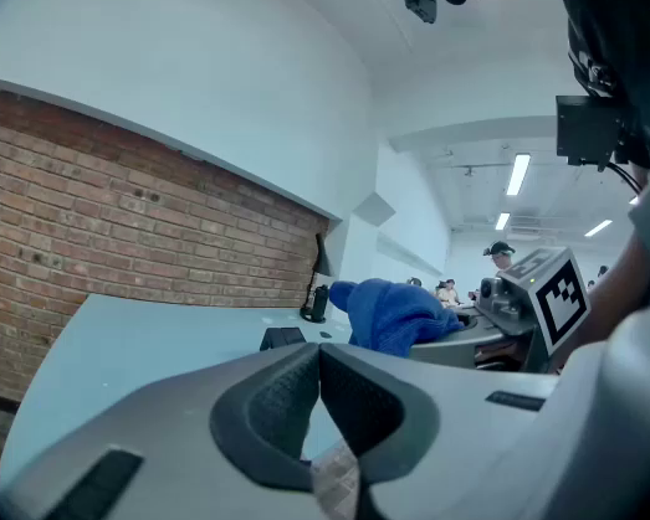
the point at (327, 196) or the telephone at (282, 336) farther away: The point at (327, 196).
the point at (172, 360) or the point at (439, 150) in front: The point at (172, 360).
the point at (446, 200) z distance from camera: 11.6 ft.
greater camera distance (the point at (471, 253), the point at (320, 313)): The point at (471, 253).
